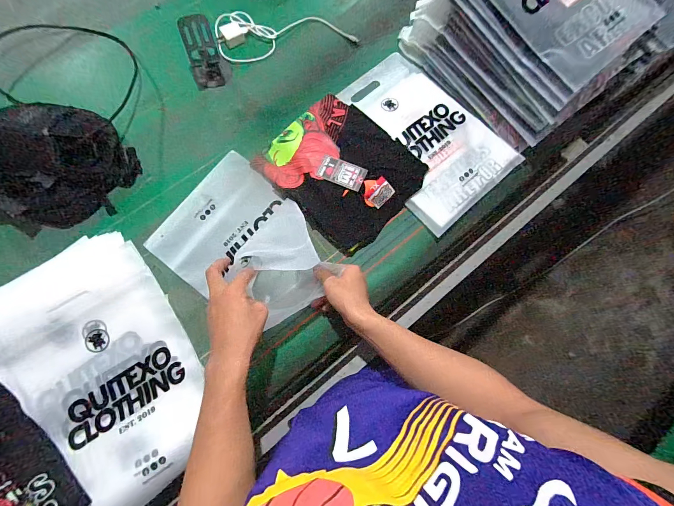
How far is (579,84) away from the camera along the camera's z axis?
19.74 inches

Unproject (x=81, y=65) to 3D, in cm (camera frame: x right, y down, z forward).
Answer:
(-55.9, -41.0, 68.0)

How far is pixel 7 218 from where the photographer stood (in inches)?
22.82

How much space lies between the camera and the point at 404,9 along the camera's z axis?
0.738 metres

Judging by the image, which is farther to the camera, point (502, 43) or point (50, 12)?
point (50, 12)

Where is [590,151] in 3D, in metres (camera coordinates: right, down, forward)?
(0.522, -0.208, 0.640)

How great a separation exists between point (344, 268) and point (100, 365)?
1.398 ft

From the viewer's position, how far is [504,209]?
0.619 meters

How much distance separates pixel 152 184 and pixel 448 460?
26.30 inches

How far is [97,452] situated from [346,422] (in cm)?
40.1

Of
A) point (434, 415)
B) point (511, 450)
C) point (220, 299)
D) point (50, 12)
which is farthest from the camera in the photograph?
point (50, 12)

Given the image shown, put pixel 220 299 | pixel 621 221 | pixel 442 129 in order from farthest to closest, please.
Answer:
pixel 621 221, pixel 442 129, pixel 220 299

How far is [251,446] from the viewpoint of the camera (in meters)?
0.383

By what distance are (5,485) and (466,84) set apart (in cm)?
99.7

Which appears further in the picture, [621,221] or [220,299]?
[621,221]

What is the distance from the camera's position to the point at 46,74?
661 mm

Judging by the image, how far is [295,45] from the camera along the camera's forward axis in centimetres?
71.2

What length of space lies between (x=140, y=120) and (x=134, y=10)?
0.316m

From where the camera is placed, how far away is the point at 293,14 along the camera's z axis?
0.740m

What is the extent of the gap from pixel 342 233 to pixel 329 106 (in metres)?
0.268

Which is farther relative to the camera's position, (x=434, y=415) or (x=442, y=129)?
(x=442, y=129)

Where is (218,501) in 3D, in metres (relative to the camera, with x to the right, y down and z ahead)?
(-0.125, 0.262, 0.329)

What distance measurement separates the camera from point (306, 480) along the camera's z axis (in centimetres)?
29.9
